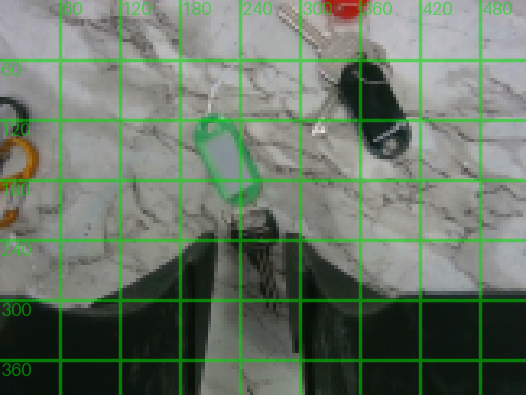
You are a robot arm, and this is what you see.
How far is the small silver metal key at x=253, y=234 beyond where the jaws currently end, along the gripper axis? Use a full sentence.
Ignoring sideways offset, the small silver metal key at x=253, y=234 is ahead of the fingertips along the gripper's axis by 0.8 cm.
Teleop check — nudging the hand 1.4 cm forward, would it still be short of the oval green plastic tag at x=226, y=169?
Yep
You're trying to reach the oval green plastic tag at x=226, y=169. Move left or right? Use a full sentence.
Horizontally, the oval green plastic tag at x=226, y=169 is offset from the gripper to the left.
